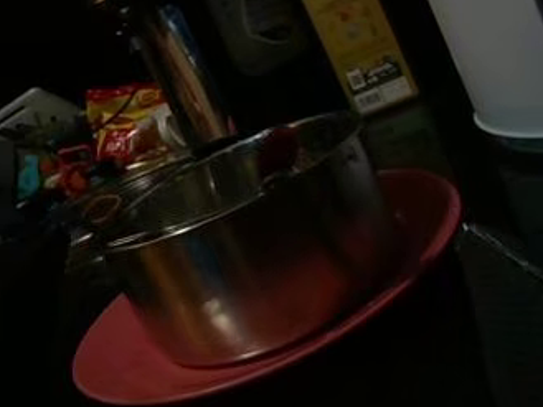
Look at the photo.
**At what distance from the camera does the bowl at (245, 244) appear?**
11.0 in, roughly.

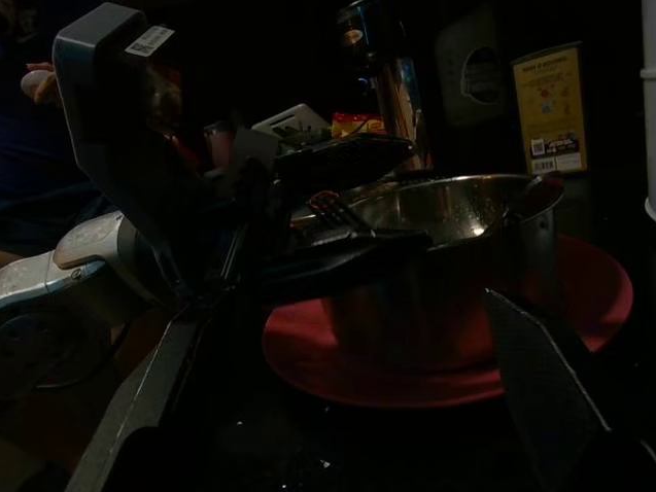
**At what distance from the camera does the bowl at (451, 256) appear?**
7.0 in, roughly.

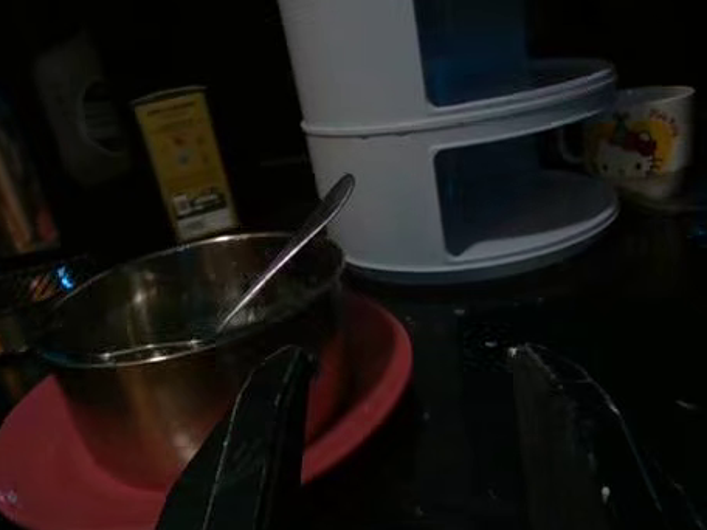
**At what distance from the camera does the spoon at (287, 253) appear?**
13.4 in, roughly.

